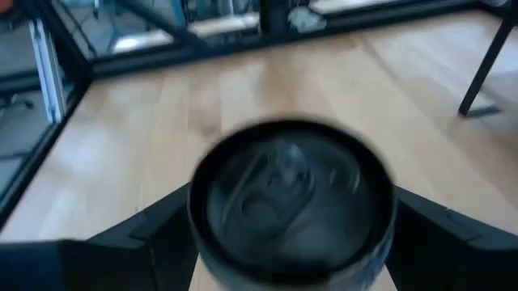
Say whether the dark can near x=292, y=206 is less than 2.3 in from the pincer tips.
yes

